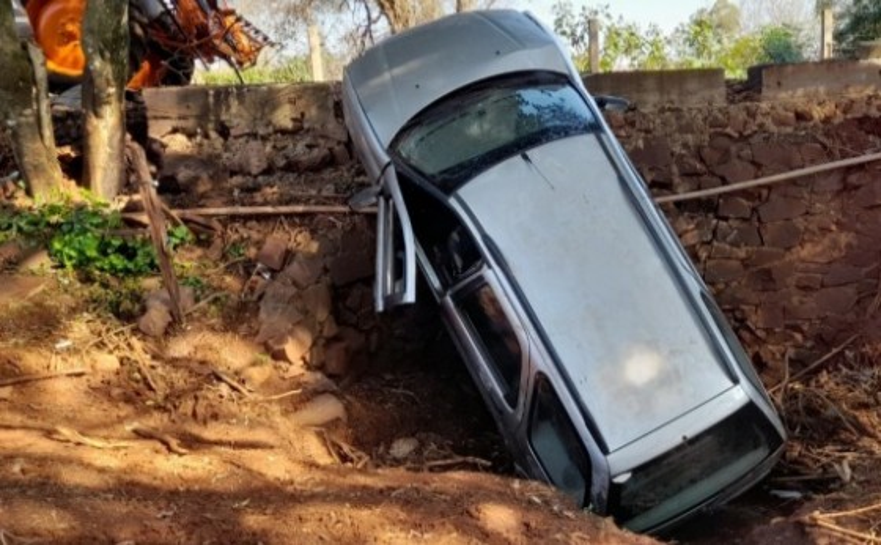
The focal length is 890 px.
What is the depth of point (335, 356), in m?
6.79
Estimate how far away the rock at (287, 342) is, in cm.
641.0
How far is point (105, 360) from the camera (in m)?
5.75
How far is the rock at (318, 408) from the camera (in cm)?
608.6
